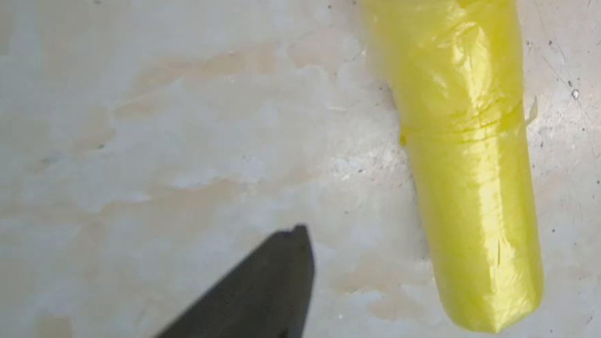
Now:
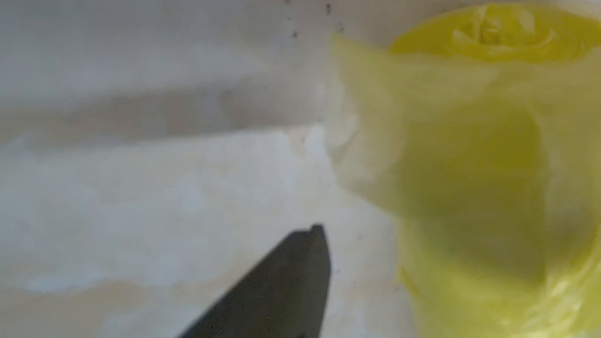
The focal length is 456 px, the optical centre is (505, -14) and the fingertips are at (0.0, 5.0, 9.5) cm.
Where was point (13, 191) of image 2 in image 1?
[172, 115]
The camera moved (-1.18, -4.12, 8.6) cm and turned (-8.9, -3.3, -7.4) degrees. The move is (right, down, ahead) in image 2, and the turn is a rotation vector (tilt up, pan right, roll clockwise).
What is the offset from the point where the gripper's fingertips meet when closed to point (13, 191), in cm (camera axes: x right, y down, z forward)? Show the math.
In image 1: (172, 115)
Lens distortion: small
Corrected for the turn = (172, 115) rotated by (8.9, 3.3, 7.4) degrees = (209, -1)
Parallax in x = 209 − 13 = 196 px
Pixels from centre = 209 − 505 = -296 px
Depth = (focal length × move right − pixels from centre × move ahead) ÷ parallax = (456 × (-1.18) − (-296) × 8.6) ÷ 196 = (-538.08 − (-2545.6)) ÷ 196 = 2007.52 ÷ 196 = 10.2 cm
Right of the camera ≈ -11.1 cm
Down from the camera ≈ 4.3 cm
Offset = (right, down, depth) − fingertips = (-11.1, 4.3, 10.2) − (0.0, 5.0, 9.5) = (-11.1, -0.7, 0.7) cm
Is that point where the fingertips would close? no
